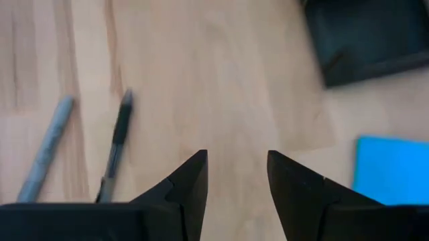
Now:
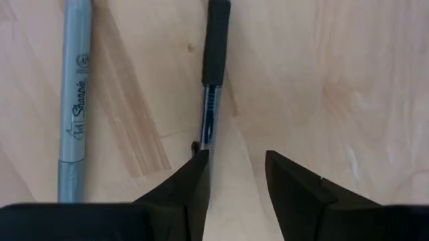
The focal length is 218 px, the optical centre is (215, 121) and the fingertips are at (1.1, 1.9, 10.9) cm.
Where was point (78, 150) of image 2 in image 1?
[40, 175]
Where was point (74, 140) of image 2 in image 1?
[40, 167]
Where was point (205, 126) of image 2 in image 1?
[111, 165]
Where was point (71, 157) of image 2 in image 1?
[34, 178]
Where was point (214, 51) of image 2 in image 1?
[121, 127]
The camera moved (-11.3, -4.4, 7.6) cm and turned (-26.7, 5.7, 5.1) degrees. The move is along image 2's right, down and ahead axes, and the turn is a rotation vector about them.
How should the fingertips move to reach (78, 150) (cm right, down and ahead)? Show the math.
Match in image 1: (40, 175)
Lens distortion: small
With the camera's turn undone = (40, 175) rotated by (26.7, -5.7, -5.1) degrees = (7, 89)
Parallax in x = 7 − 78 = -71 px
Pixels from centre = 7 − 215 = -208 px
Depth = (focal length × move right − pixels from centre × move ahead) ÷ parallax = (218 × (-11.3) − (-208) × 7.6) ÷ (-71) = (-2463.4 − (-1580.8)) ÷ (-71) = -882.6 ÷ (-71) = 12.4 cm
Right of the camera = (x − centre x) × depth ÷ focal length = (78 − 215) × 12.4 ÷ 218 = -7.8 cm
Down from the camera = (y − centre y) × depth ÷ focal length = (150 − 121) × 12.4 ÷ 218 = 1.6 cm
From the fingertips = (right, down, depth) − fingertips = (-7.8, 1.6, 12.4) − (1.1, 1.9, 10.9) = (-8.9, -0.3, 1.5) cm
Between the fingers? no
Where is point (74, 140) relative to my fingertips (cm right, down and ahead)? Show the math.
Match in image 1: (40, 167)
Lens distortion: small
With the camera's turn undone = (40, 167) rotated by (26.7, -5.7, -5.1) degrees = (3, 81)
Parallax in x = 3 − 74 = -71 px
Pixels from centre = 3 − 215 = -212 px
Depth = (focal length × move right − pixels from centre × move ahead) ÷ parallax = (218 × (-11.3) − (-212) × 7.6) ÷ (-71) = (-2463.4 − (-1611.2)) ÷ (-71) = -852.2 ÷ (-71) = 12.0 cm
Right of the camera = (x − centre x) × depth ÷ focal length = (74 − 215) × 12.0 ÷ 218 = -7.8 cm
Down from the camera = (y − centre y) × depth ÷ focal length = (140 − 121) × 12.0 ÷ 218 = 1.0 cm
From the fingertips = (right, down, depth) − fingertips = (-7.8, 1.0, 12.0) − (1.1, 1.9, 10.9) = (-8.9, -0.9, 1.1) cm
Between the fingers? no
